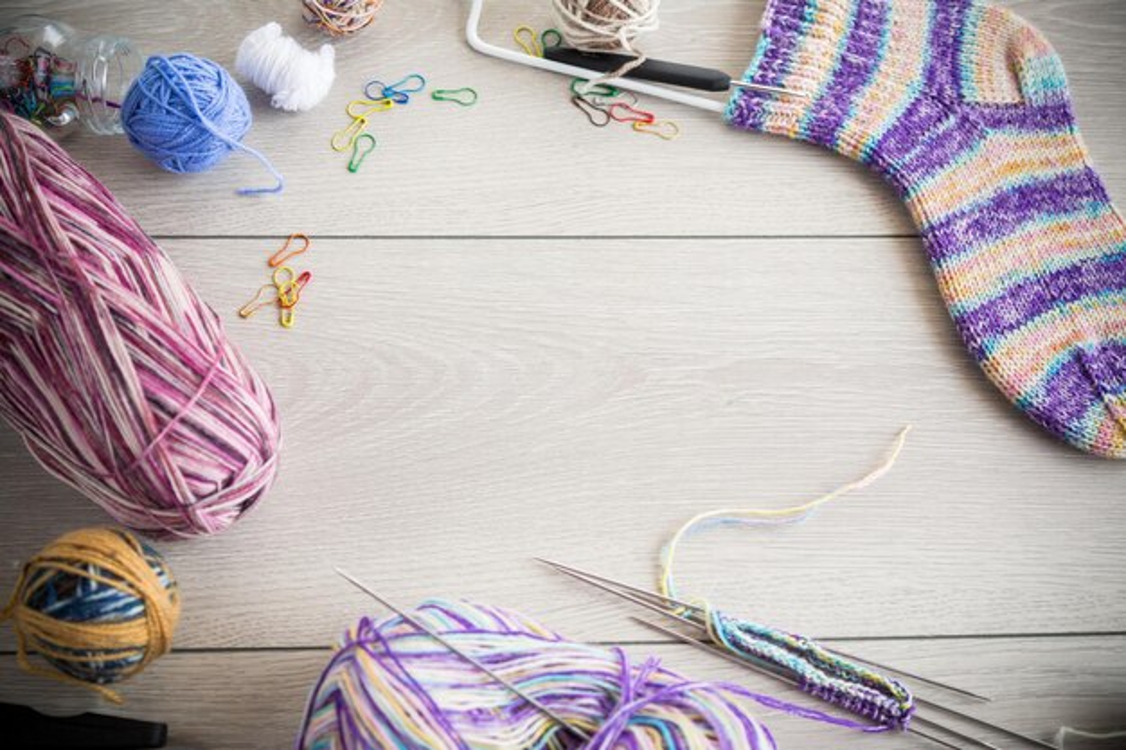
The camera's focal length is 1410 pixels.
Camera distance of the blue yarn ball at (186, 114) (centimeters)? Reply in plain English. About 60.7 centimetres.
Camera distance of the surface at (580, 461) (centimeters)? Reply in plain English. About 61.5 centimetres.
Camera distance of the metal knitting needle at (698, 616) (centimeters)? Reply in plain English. About 59.1 centimetres.
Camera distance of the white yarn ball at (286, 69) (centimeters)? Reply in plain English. About 63.3 centimetres.
